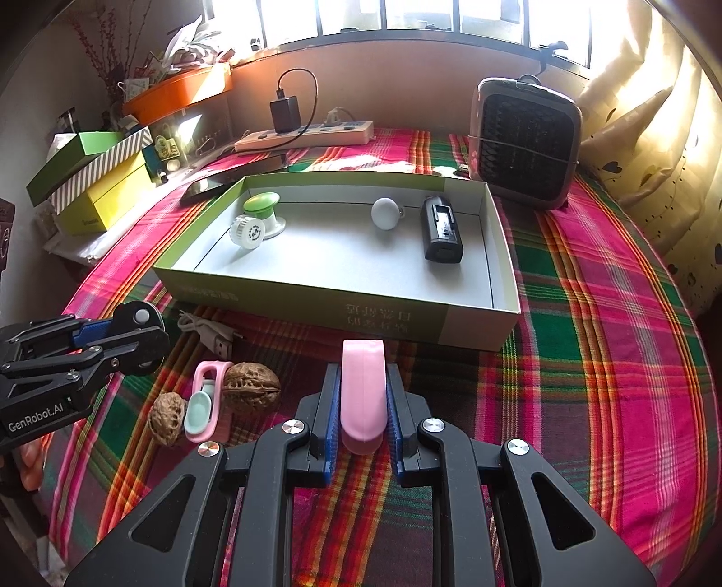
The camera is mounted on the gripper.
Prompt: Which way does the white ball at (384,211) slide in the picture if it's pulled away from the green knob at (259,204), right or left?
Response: Right.

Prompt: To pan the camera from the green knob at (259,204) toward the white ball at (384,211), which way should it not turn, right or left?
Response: Left.

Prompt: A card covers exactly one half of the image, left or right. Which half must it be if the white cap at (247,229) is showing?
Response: Right.

